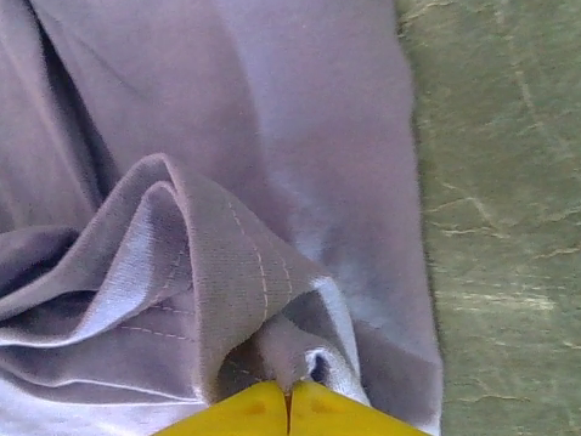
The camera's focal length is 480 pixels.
Which one's further back, the surface at [95, 186] or the surface at [164, 315]? The surface at [95, 186].
How far do you reckon the surface at [415, 394] is from the surface at [164, 315]? A rough figure will do. About 9 centimeters.
What is the depth value of the surface at [270, 27]? A rough figure will do. About 12 centimeters.
Is the surface at [577, 211] nearer the camera than the surface at [415, 394] is? Yes.
From where this photo was taken, how far away is the surface at [319, 409]? A rough figure will do. About 8 centimeters.
How far does the surface at [236, 385] lie from the point of view of this shot? A rough figure will do. About 10 centimeters.
The surface at [270, 27] from the surface at [577, 211], distance? A rough figure will do. About 9 centimeters.
